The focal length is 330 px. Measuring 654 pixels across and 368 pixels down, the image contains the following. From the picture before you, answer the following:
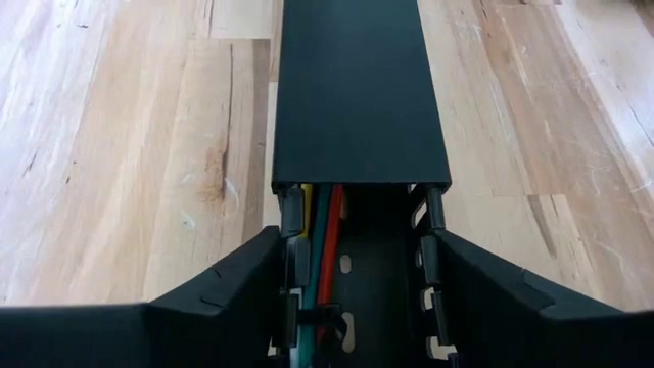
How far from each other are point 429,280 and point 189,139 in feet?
0.393

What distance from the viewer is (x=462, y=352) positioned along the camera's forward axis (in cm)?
8.4

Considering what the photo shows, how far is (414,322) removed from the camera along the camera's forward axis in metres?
0.112

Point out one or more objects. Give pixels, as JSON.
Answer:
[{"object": "cables", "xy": [319, 245]}]

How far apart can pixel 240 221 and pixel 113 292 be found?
5.2 cm

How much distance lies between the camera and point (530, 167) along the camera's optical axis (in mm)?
152

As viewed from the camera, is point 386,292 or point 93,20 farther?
point 93,20

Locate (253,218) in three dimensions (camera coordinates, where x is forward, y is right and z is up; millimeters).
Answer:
(136, -31, -12)

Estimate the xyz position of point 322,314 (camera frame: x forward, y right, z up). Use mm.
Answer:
(100, -2, -38)

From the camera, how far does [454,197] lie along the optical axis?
0.144 meters

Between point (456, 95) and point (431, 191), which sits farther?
point (456, 95)

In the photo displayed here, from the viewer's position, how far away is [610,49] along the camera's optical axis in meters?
0.187

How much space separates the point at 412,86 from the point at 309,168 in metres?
0.046

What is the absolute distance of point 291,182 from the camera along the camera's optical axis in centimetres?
9.4

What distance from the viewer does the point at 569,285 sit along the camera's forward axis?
129 millimetres

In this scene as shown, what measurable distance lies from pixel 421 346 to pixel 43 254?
14.4cm

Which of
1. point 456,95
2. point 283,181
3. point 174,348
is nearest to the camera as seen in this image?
point 174,348

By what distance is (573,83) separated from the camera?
17.6 cm
